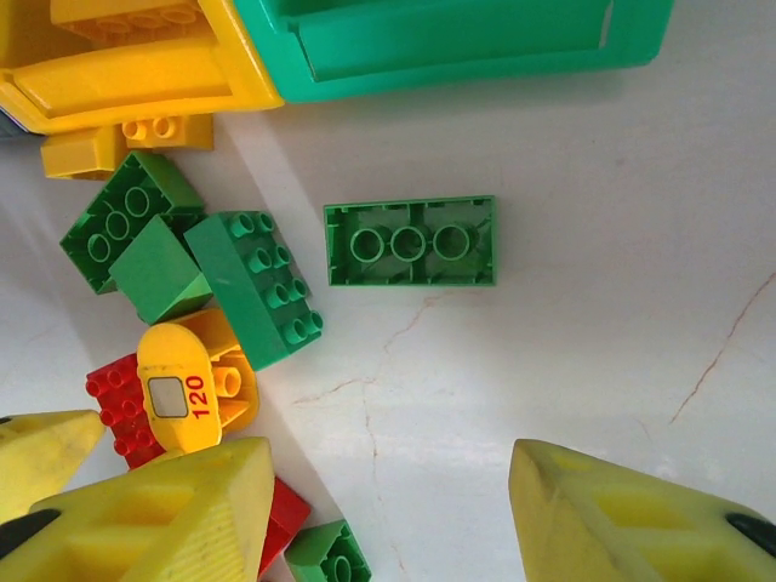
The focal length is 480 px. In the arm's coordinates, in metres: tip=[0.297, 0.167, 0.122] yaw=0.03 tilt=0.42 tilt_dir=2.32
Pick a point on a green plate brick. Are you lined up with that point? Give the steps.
Green plate brick: at (438, 241)
Spot straight below the gripper: (465, 334)
Error right in the picture: about -0.008 m
Error up in the picture: about 0.039 m
Picture right, in the arm's axes = (cos(yaw), sin(yaw)) = (cos(0.03), sin(0.03)) = (1.000, 0.030)
Picture up, in the arm's axes = (-sin(yaw), cos(yaw)) = (-0.030, 1.000)
Move = error right * picture right + error up * picture up = -0.008 * (1.000, 0.030) + 0.039 * (-0.030, 1.000) = (-0.009, 0.039) m
Target = tip + move = (0.297, 0.167) + (-0.009, 0.039) = (0.288, 0.206) m
Length of the move = sqrt((-0.009)^2 + 0.039^2) = 0.040 m
Lined up (within 0.02 m)? 0.040 >= 0.02, so no
